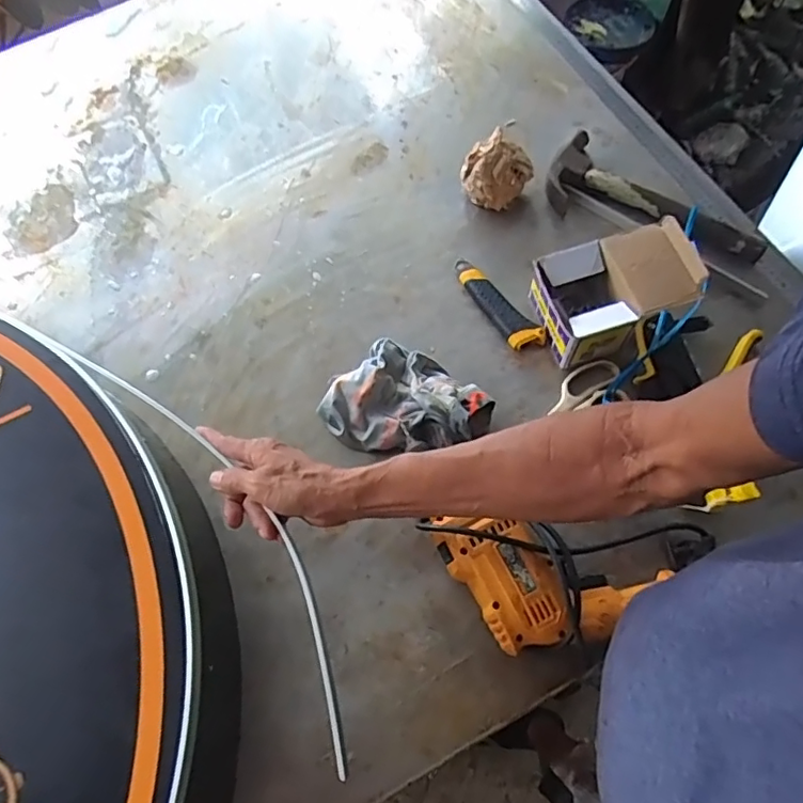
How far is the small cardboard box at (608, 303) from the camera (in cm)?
69.9
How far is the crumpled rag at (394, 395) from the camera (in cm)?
68.6
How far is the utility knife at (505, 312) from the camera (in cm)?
74.5
